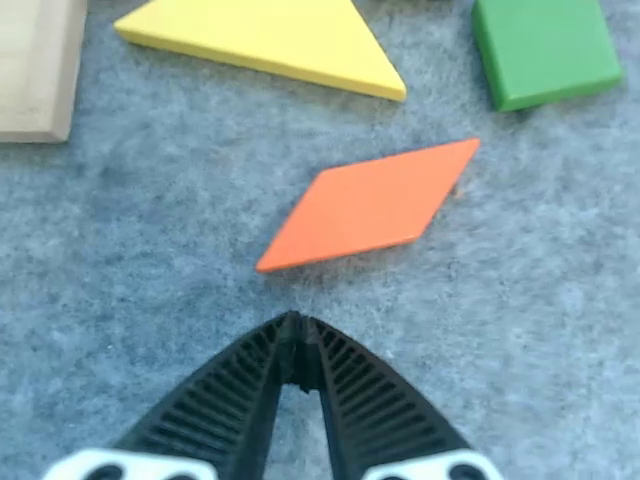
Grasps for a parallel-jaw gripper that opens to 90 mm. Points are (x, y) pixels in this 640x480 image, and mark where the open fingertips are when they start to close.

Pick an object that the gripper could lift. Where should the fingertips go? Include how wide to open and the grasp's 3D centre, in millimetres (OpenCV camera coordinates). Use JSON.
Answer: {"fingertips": [[348, 135], [384, 289]], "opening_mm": 48, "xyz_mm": [10, -9, 135]}

